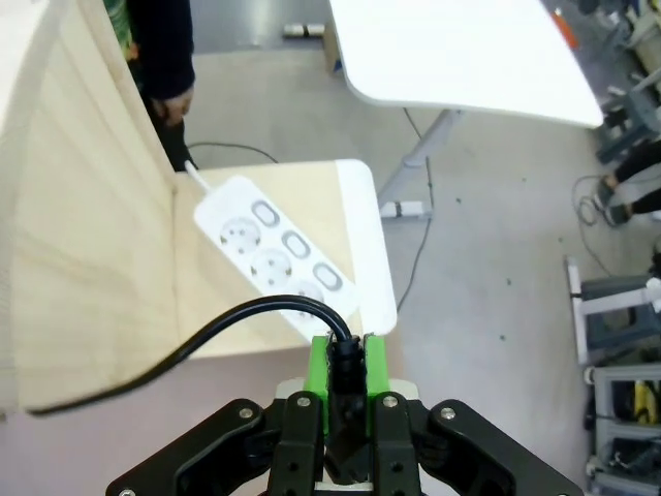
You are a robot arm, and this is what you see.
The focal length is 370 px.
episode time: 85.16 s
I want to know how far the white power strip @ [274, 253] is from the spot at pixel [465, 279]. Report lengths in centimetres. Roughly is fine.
129 centimetres
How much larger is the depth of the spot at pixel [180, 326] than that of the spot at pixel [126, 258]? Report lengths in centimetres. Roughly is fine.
13 centimetres
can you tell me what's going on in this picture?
a gripper with green fingertips holds a black cable in front of a white power strip on a light wooden surface, with a white tabletop and a grey floor behind it.
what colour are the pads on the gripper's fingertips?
bright green
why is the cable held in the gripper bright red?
the cable in the gripper is actually black, not red.
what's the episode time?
85.16 s
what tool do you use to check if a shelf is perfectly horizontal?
a spirit level
